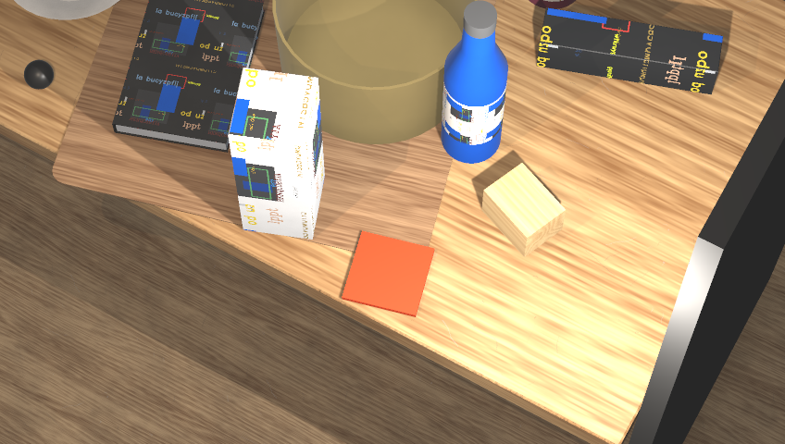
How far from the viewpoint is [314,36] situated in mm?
1974

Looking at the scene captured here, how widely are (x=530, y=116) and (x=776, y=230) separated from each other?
295 millimetres

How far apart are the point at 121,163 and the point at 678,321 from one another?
67.3cm

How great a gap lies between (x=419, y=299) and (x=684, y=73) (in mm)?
357

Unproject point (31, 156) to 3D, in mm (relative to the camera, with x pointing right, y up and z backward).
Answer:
(-493, 89, -2621)

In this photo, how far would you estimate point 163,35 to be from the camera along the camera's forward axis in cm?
195.7

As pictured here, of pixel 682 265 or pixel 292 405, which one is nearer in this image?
pixel 682 265

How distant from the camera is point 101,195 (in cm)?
259.5

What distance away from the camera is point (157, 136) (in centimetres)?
192.2

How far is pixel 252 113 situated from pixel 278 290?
2.756 ft

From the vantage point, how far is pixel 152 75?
1936 mm

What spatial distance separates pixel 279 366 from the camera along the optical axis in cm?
248.6

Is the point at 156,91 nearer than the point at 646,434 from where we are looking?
No

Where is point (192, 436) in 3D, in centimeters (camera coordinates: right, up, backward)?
(-25.6, -27.3, -244.5)

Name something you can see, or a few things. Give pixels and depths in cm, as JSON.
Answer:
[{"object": "block", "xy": [523, 209], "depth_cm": 184.5}, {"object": "bottle", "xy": [474, 89], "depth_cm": 178.5}]

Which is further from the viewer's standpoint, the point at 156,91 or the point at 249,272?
the point at 249,272

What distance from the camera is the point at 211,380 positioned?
8.129 feet

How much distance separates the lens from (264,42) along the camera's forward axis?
1976mm
